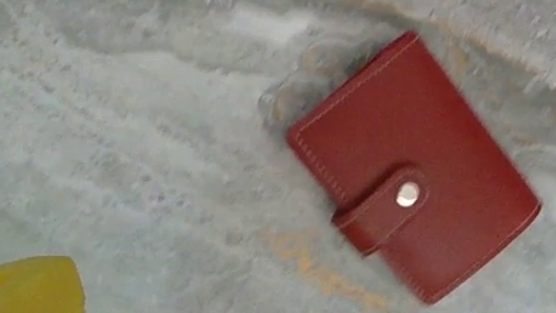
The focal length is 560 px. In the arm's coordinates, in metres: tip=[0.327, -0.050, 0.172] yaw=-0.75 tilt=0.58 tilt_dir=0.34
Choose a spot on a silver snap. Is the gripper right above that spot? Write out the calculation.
Silver snap: at (409, 190)
Where the gripper would land: (254, 178)
Offset right in the image ≈ 0.063 m
Offset up in the image ≈ -0.005 m
Image right, in the arm's axes = (cos(yaw), sin(yaw)) = (cos(-0.75), sin(-0.75)) = (0.732, -0.682)
Image up, in the arm's axes = (-sin(yaw), cos(yaw)) = (0.682, 0.732)
Move = offset right · image right + offset up · image up = 0.063 · (0.732, -0.682) + (-0.005) · (0.682, 0.732) = (0.043, -0.047) m
Goal = tip + move = (0.327, -0.050) + (0.043, -0.047) = (0.370, -0.097) m
Length of the move = √(0.043² + (-0.047)²) = 0.064 m
Lined up (within 0.02 m)? 0.064 ≥ 0.02, so no
